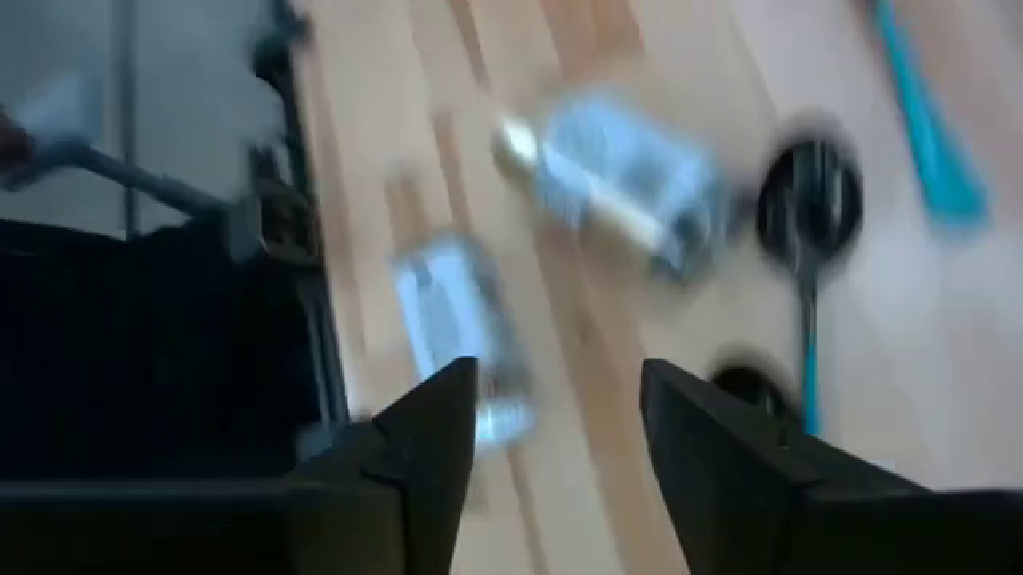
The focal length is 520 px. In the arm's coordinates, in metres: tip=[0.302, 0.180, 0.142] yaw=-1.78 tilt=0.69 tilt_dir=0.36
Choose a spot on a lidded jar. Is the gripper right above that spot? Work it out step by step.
Lidded jar: at (616, 176)
Going straight down, the gripper lands at: (666, 390)
Gap right in the picture ~ -0.007 m
Gap up in the picture ~ 0.086 m
Picture right, in the arm's axes = (cos(yaw), sin(yaw)) = (cos(-1.78), sin(-1.78)) = (-0.208, -0.978)
Picture up, in the arm's axes = (-sin(yaw), cos(yaw)) = (0.978, -0.208)
Move = gap right * picture right + gap up * picture up = -0.007 * (-0.208, -0.978) + 0.086 * (0.978, -0.208) = (0.086, -0.011) m
Target = tip + move = (0.302, 0.180) + (0.086, -0.011) = (0.388, 0.169) m
Length of the move = sqrt(0.086**2 + (-0.011)**2) = 0.087 m
Lined up (within 0.02 m)? 0.087 >= 0.02, so no
